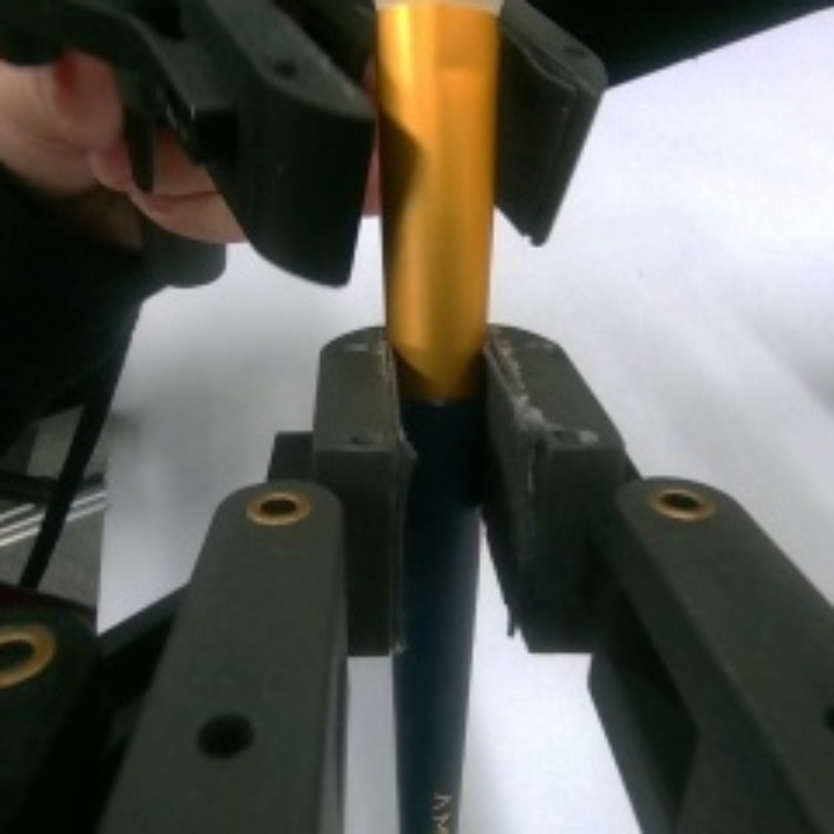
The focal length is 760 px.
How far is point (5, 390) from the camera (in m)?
0.272
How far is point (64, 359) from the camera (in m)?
0.266
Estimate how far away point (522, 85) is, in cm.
10.1
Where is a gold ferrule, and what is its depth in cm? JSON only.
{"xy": [436, 36], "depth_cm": 8.1}
